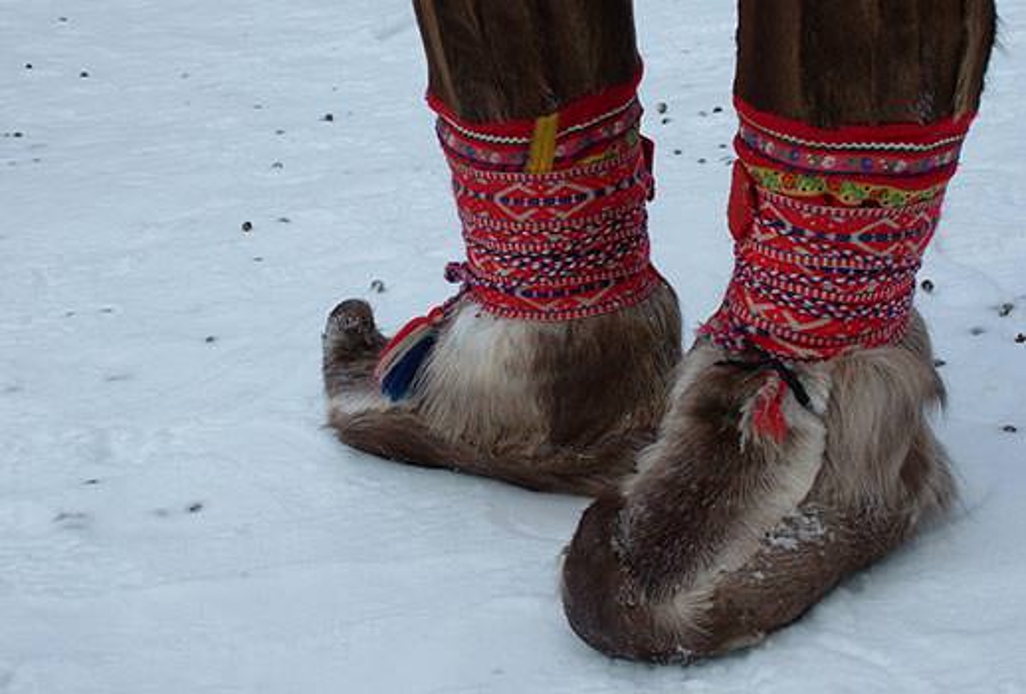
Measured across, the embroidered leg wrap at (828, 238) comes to 0.5 feet.
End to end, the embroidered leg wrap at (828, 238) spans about 0.8 feet.
